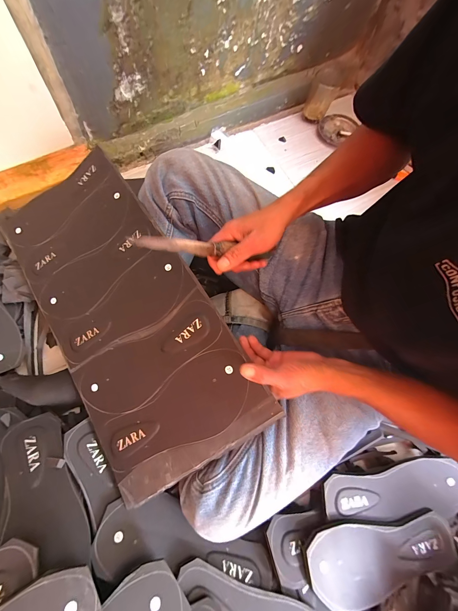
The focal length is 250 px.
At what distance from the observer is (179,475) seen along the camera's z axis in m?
0.328

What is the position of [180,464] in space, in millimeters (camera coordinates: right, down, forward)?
(-69, 215, 331)

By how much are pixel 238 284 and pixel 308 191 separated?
19.5 centimetres

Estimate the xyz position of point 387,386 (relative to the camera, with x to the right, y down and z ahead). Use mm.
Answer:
(189, 100, 330)

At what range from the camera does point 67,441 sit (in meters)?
0.343

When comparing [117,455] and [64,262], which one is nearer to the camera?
[117,455]

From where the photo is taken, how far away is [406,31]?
65.7 centimetres

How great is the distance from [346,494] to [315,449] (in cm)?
13.5

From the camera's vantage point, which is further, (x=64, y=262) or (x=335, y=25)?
(x=335, y=25)

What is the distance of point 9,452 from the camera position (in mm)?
318

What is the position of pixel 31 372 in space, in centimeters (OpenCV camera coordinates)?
(-38.0, 12.7, 43.5)

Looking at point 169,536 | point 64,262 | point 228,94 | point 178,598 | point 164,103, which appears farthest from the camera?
point 228,94

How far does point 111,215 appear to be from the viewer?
1.382 ft

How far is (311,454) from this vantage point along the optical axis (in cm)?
35.8

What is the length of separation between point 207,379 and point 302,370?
126mm

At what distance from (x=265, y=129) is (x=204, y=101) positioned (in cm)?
18.3

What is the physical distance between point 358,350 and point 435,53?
322mm

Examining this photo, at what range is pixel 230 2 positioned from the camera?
48.7 centimetres

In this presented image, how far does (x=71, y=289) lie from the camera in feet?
1.331

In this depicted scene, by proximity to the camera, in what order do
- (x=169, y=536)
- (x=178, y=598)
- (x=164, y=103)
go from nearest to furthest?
(x=178, y=598), (x=169, y=536), (x=164, y=103)

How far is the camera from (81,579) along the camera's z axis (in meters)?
0.244

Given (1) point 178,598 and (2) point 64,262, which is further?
(2) point 64,262

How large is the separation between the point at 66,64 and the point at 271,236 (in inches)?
19.54
